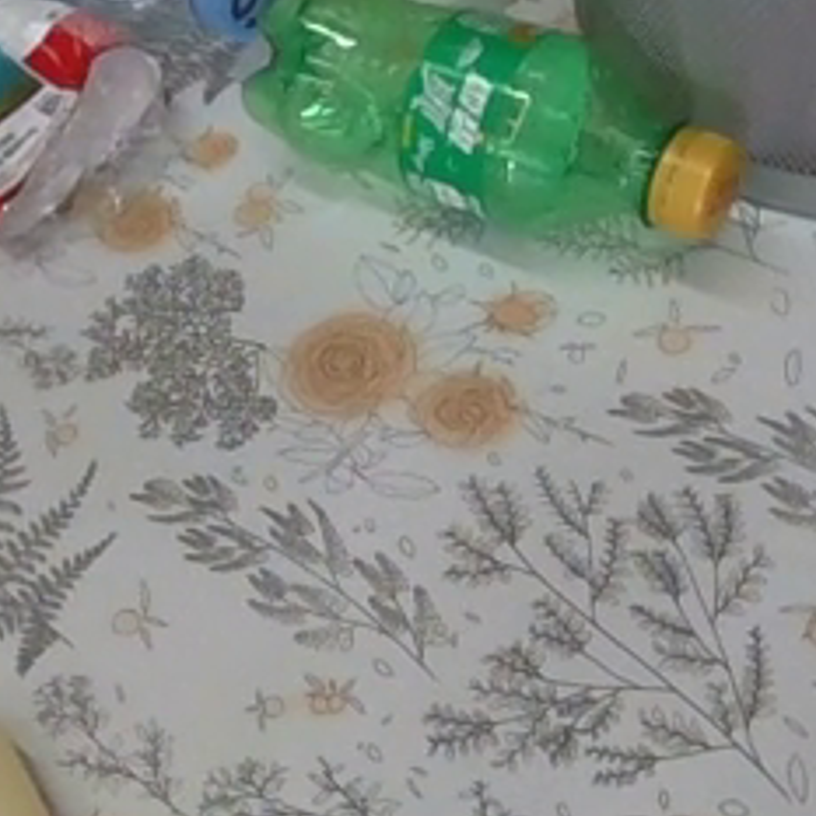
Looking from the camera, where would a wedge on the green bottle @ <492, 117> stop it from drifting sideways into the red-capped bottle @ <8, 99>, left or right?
left
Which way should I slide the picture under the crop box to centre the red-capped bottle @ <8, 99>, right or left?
right
